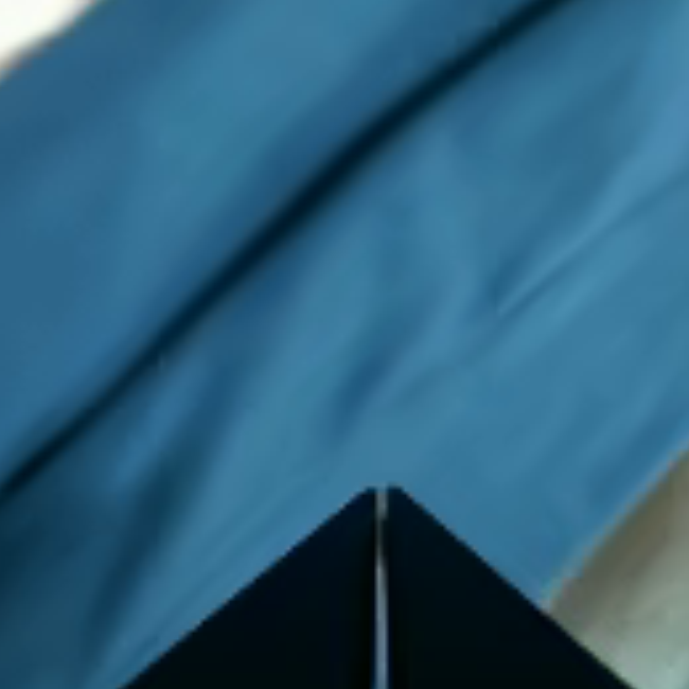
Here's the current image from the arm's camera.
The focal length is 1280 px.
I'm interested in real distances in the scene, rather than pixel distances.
From the spot at 643,151 to the spot at 617,246 it is 23 mm.
distance from the spot at 564,172 to the spot at 601,315 is roughly 41 mm
Measured point to point, the spot at 575,325 and the spot at 612,320 are 12 mm apart.
The photo places the spot at 601,315 at a depth of 300 mm.
In this image, the depth of the spot at 564,172 is roughly 276 mm.
